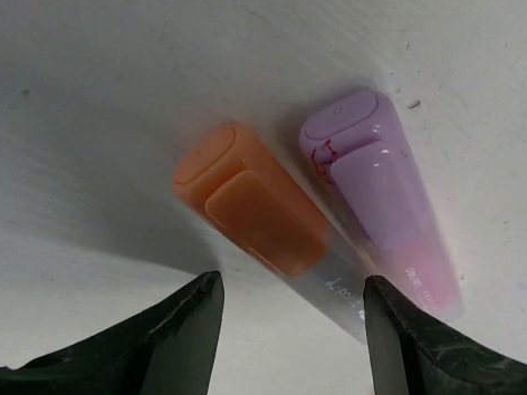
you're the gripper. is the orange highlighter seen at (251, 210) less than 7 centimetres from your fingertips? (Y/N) Y
